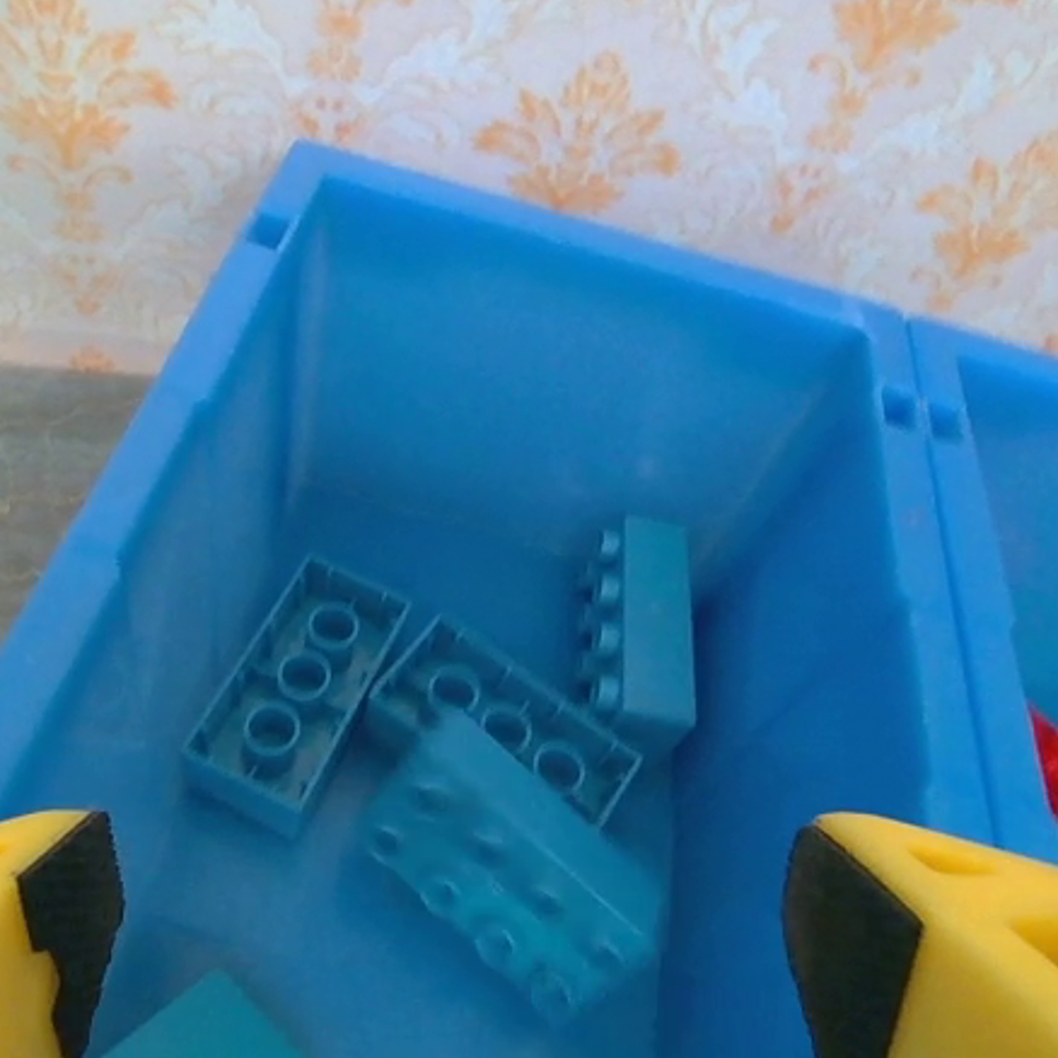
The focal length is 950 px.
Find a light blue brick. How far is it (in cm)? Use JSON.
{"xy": [559, 909], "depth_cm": 20.8}
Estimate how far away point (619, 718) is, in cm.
24.2
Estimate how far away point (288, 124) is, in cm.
26.2
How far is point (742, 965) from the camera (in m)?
0.193
